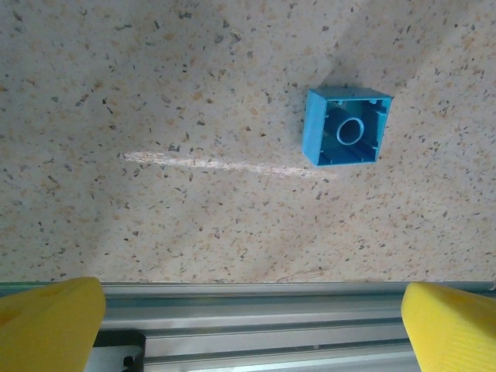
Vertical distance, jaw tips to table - 7.6 cm
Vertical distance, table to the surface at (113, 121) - 0.0 cm
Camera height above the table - 13.9 cm
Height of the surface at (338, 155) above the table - 2.2 cm
